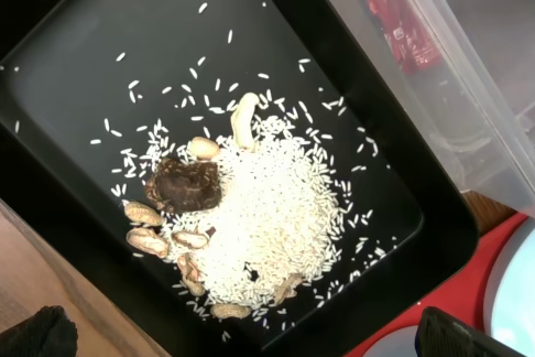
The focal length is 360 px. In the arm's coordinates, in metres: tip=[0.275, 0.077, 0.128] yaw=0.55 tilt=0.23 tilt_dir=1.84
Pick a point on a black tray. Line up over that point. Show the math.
Black tray: at (61, 39)
Going straight down, the gripper lands at: (230, 204)
Gap right in the image ≈ -0.095 m
Gap up in the image ≈ 0.096 m
Image right, in the arm's axes = (cos(yaw), sin(yaw)) = (cos(0.55), sin(0.55)) = (0.853, 0.523)
Image up, in the arm's axes = (-sin(yaw), cos(yaw)) = (-0.523, 0.853)
Move = gap right * image right + gap up * image up = -0.095 * (0.853, 0.523) + 0.096 * (-0.523, 0.853) = (-0.131, 0.032) m
New position = tip + move = (0.275, 0.077) + (-0.131, 0.032) = (0.144, 0.109) m
Length of the move = sqrt((-0.131)^2 + 0.032^2) = 0.135 m
Lined up before moving (within 0.02 m)? 0.135 >= 0.02, so no
